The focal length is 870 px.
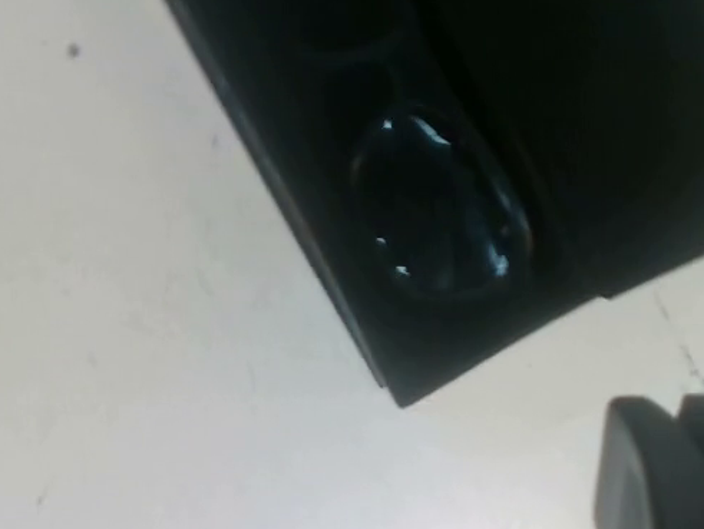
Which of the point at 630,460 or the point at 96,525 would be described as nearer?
the point at 630,460

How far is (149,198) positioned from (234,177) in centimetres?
2.6

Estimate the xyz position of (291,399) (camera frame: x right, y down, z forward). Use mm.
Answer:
(-19, 42, 271)

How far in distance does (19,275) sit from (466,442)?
0.147m

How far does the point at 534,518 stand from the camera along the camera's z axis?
11.21 inches

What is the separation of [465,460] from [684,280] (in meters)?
0.091

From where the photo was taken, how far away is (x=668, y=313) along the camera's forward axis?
28.1 centimetres

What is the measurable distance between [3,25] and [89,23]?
2.5 centimetres

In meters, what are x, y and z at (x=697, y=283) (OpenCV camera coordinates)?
(0.111, 0.006, 0.282)

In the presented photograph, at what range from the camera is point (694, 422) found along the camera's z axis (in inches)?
4.20

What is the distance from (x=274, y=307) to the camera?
10.51 inches

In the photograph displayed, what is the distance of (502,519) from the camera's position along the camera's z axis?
0.284 meters

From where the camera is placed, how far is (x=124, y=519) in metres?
0.270

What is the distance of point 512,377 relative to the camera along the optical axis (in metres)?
0.277

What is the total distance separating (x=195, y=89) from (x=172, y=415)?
9.9 centimetres

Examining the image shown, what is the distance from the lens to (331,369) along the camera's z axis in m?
0.272

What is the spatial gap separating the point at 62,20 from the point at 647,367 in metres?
0.208

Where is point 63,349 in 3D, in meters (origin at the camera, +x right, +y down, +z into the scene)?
(-0.087, 0.026, 0.261)

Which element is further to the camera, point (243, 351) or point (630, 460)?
point (243, 351)

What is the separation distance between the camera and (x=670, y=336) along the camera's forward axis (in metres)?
0.282

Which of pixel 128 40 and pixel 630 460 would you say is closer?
pixel 630 460
